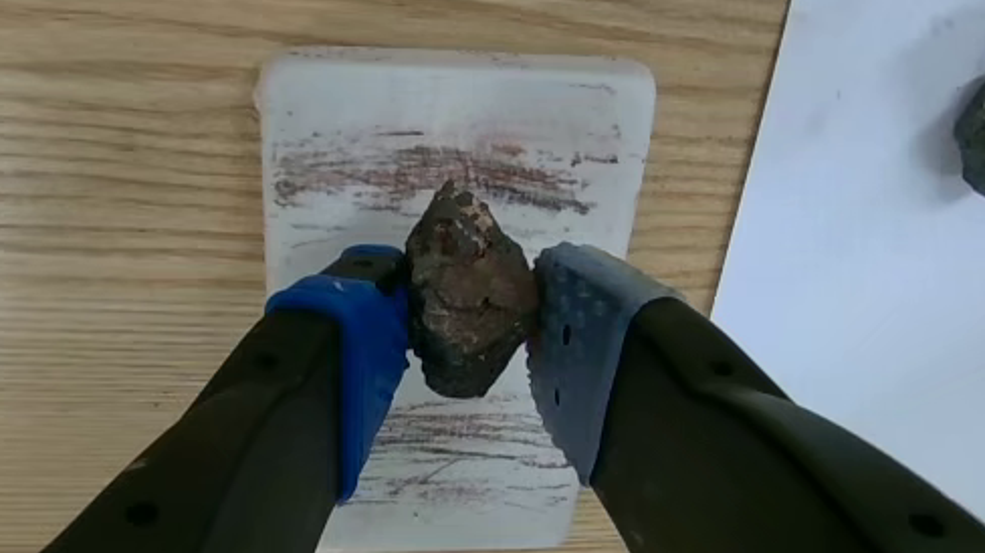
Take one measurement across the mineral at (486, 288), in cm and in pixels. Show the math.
Physical size ≈ 2.2 cm
Endpoints: (409, 293), (534, 286)
Size in the image = √((534 − 409)² + (293 − 286)²) = 125 px
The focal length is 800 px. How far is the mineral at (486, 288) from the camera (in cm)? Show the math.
Depth = focal length × physical size ÷ size in the image = 800 × 2.2 ÷ 125 = 14.1 cm
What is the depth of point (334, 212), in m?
0.128
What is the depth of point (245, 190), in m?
0.137
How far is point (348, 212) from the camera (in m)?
0.129
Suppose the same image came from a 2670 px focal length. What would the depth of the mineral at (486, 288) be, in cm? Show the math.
Depth = focal length × physical size ÷ size in the image = 2670 × 2.2 ÷ 125 = 47.0 cm
